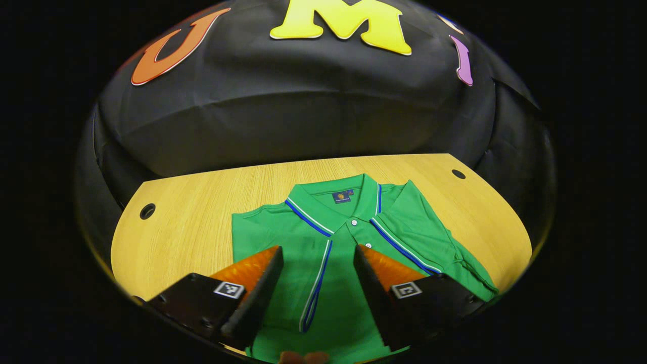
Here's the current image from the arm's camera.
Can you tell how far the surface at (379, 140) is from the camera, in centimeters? Roughly 40.2 cm
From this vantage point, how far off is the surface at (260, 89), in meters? Roughly 0.255 m
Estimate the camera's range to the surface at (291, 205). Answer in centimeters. Roughly 25.1 cm
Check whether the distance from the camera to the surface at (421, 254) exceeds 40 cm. No
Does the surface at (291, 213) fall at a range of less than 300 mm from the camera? Yes
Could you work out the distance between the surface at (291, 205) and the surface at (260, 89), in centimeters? Roughly 26.7 cm
